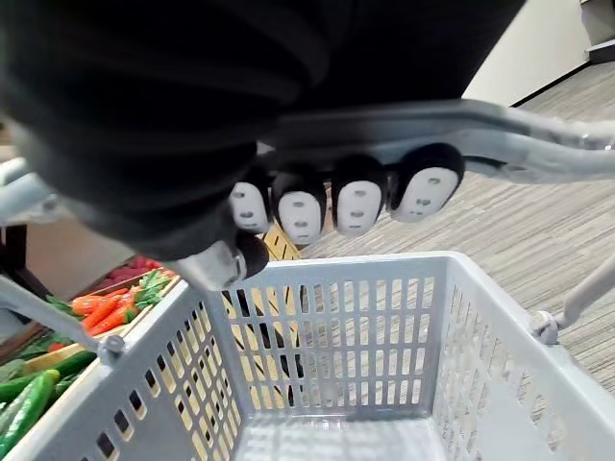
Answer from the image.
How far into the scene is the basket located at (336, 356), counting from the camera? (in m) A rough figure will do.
About 0.34 m.

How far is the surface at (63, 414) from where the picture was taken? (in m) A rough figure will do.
About 0.14 m.

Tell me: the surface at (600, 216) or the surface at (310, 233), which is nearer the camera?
The surface at (310, 233).

